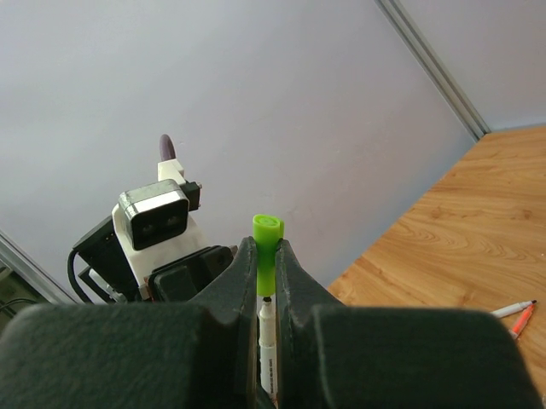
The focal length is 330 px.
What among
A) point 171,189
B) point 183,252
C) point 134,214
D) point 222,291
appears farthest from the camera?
point 183,252

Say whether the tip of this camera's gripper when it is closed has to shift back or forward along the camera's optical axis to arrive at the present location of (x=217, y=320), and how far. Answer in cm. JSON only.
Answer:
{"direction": "back", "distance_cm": 10.8}

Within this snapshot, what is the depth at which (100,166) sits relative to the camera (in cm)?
72.9

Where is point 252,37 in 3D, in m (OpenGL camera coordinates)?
(-0.042, 0.378, -0.756)

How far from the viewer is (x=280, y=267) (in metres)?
0.108

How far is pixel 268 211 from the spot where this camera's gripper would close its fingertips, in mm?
655

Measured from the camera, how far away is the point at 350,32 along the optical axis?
792 millimetres

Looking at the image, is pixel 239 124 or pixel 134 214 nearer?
pixel 134 214

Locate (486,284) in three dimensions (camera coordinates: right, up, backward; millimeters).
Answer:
(308, -117, -468)

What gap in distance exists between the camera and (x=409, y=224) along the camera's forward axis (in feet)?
2.429

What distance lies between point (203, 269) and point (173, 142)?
1.871 feet

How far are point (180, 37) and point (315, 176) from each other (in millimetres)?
440

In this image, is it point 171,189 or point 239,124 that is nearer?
point 171,189

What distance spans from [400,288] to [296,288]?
56.6 centimetres

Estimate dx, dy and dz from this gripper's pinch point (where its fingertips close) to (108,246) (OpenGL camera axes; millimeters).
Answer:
(-131, -18, -132)

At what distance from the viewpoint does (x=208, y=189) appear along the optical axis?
0.776 meters

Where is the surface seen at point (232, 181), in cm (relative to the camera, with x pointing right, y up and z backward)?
(-9.0, 4.8, -78.3)

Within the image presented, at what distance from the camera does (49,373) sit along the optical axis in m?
0.030

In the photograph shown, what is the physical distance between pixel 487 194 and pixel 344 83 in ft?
1.320

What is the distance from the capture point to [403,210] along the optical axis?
0.861 m

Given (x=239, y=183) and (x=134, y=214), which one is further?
(x=239, y=183)

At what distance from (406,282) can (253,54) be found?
585mm

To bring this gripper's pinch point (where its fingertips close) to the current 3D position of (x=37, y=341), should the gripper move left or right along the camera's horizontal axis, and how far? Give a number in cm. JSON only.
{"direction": "left", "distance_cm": 1.6}

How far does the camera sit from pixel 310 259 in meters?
0.833

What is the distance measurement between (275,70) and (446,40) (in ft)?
1.297

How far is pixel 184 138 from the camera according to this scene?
755 mm

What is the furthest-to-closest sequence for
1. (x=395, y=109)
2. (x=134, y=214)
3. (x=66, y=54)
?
(x=395, y=109) → (x=66, y=54) → (x=134, y=214)
